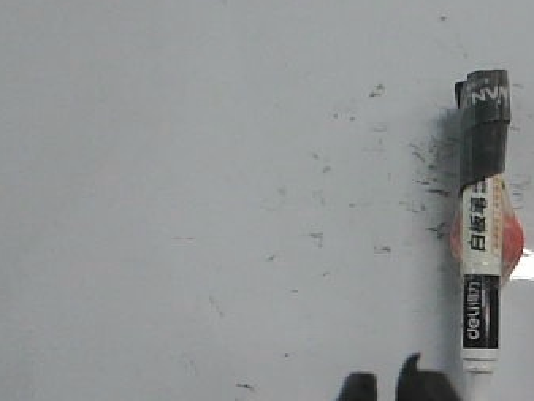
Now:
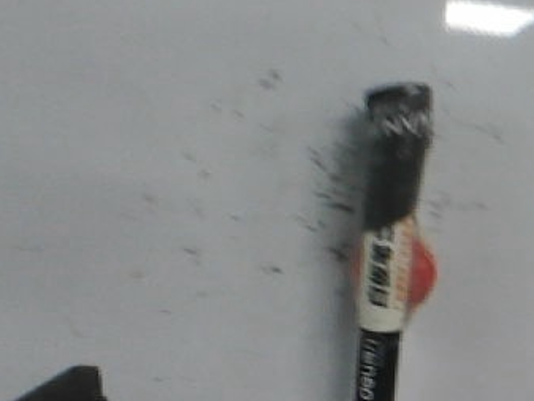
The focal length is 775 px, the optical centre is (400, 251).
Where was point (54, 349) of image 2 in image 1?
[199, 330]
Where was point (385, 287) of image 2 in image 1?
[483, 233]
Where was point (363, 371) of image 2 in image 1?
[469, 313]
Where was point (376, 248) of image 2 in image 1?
[472, 200]
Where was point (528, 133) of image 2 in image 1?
out of view
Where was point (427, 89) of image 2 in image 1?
[504, 73]
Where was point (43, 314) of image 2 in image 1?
[192, 298]
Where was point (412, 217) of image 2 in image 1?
[501, 178]
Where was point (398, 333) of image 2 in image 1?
[497, 278]
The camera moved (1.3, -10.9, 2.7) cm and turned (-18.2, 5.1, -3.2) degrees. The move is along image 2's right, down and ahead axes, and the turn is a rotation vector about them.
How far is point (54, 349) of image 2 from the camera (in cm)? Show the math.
In image 1: (199, 330)
Lens distortion: small
Corrected for the turn = (199, 330) rotated by (18.2, -5.1, 3.2) degrees = (121, 65)
Shift in y = 65 - 349 = -284 px
Pixels from centre = 65 - 251 = -186 px
Depth = (focal length * move down - pixels from centre * move ahead) / shift = (775 * (-10.9) - (-186) * 2.7) / (-284) = (-8447.5 - (-502.2)) / (-284) = -7945.3 / (-284) = 28.0 cm
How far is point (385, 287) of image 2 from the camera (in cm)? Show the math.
In image 1: (483, 233)
Lens distortion: small
Corrected for the turn = (483, 233) rotated by (18.2, -5.1, 3.2) degrees = (424, -20)
Shift in y = -20 - 287 = -307 px
Pixels from centre = -20 - 251 = -271 px
Depth = (focal length * move down - pixels from centre * move ahead) / shift = (775 * (-10.9) - (-271) * 2.7) / (-307) = (-8447.5 - (-731.7)) / (-307) = -7715.8 / (-307) = 25.1 cm
